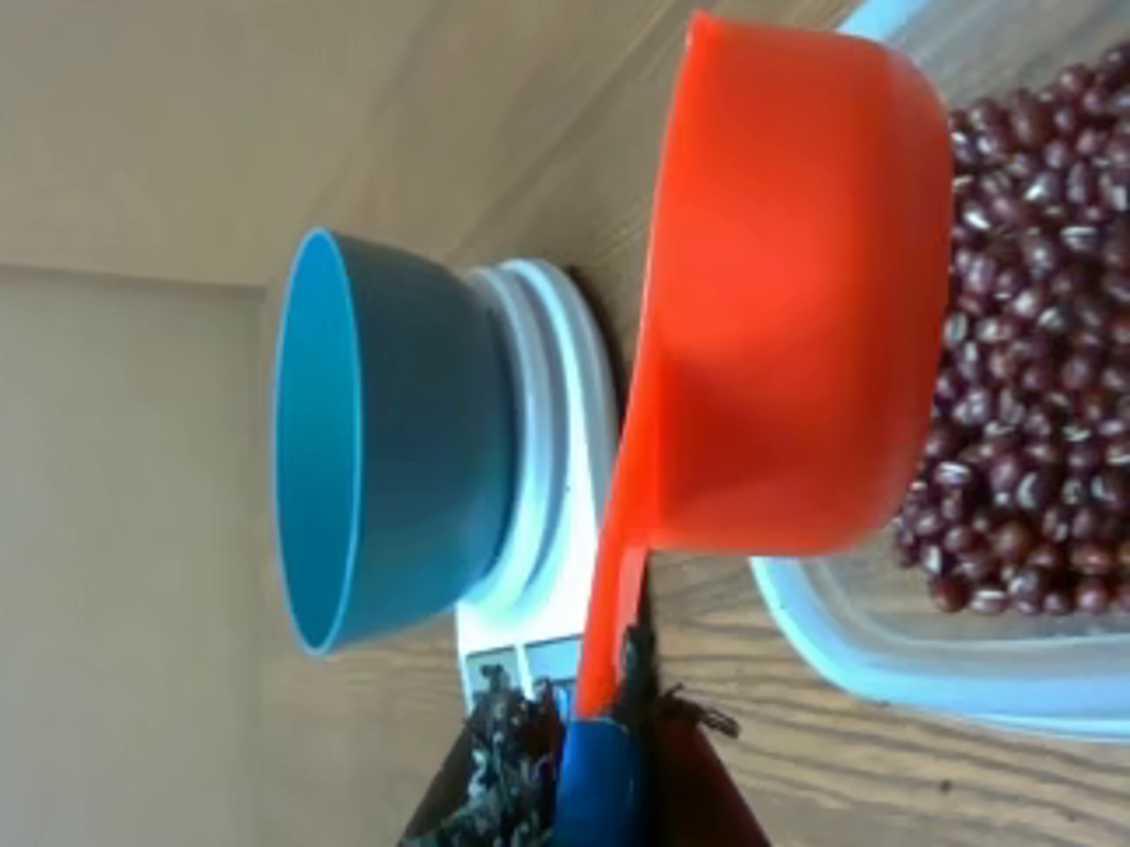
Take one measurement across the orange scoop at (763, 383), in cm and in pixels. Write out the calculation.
Real span ≈ 2.9 cm
Edges: (639, 363), (926, 410)
Span in the image = √((926 − 639)² + (410 − 363)²) = 291 px
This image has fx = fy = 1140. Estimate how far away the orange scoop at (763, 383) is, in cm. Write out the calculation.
Distance = focal length × real span ÷ span in the image = 1140 × 2.9 ÷ 291 = 11.4 cm
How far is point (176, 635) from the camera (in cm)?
113.4
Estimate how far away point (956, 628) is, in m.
0.203
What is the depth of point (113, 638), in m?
1.106
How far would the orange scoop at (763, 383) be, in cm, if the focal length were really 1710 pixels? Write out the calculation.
Distance = focal length × real span ÷ span in the image = 1710 × 2.9 ÷ 291 = 17.0 cm
